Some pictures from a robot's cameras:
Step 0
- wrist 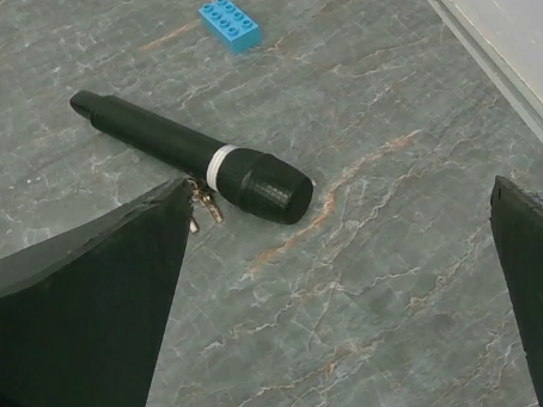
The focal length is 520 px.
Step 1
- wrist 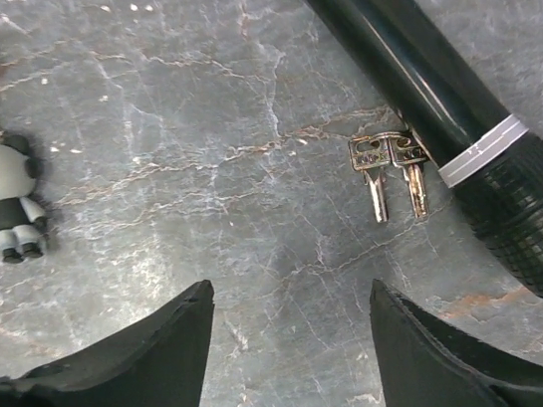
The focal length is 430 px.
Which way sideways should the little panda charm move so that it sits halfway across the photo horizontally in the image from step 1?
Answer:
right
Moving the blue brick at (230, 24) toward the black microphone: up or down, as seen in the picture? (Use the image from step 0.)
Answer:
down
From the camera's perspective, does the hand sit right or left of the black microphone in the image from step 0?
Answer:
right
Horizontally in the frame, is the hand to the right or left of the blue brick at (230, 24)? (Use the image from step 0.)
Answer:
right
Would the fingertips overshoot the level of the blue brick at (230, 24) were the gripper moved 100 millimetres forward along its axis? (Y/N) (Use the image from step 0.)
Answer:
N.
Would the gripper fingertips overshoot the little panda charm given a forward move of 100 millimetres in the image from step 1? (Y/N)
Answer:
Y.
